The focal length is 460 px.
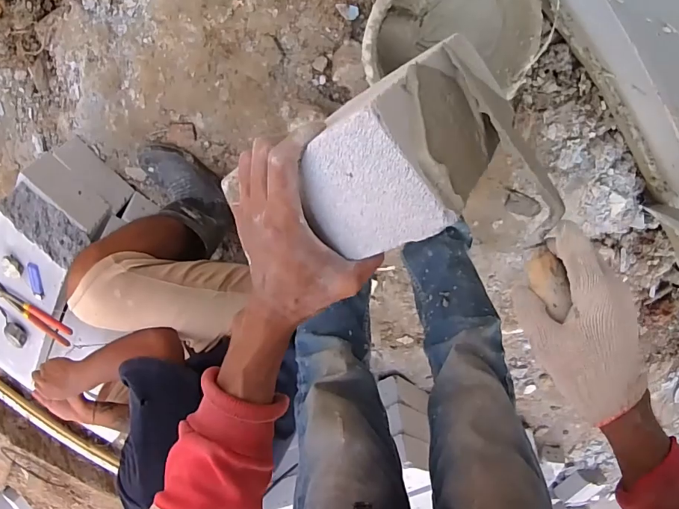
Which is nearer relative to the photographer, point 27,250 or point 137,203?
point 27,250

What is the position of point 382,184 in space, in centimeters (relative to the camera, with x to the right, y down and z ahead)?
(2.9, -4.7, 30.3)

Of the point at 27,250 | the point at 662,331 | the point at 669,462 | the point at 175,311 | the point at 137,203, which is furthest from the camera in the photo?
the point at 662,331

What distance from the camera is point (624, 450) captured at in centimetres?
29.3

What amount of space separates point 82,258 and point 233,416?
16.22 inches

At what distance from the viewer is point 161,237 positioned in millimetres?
679

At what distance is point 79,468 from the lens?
1.93 m

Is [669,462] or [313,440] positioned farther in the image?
[313,440]

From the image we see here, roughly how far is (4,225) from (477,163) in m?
0.82

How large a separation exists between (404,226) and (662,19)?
1.104ft

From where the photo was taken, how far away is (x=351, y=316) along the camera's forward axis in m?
0.73

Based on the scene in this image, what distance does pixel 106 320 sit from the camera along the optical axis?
22.66 inches

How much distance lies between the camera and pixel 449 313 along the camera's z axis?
2.213 ft

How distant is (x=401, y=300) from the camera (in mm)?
1177

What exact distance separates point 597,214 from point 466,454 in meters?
0.71

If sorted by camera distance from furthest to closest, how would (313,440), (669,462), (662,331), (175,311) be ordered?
(662,331) → (175,311) → (313,440) → (669,462)

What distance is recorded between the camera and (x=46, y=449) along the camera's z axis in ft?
6.14

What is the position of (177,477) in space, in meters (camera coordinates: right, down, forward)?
(-0.139, 0.184, 0.331)

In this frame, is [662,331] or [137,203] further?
[662,331]

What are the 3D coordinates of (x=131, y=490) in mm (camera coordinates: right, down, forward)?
(-300, 327, 530)

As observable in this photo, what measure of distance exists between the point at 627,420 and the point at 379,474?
0.35 metres

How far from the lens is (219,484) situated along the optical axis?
0.32 metres

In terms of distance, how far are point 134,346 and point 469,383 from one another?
1.589 feet
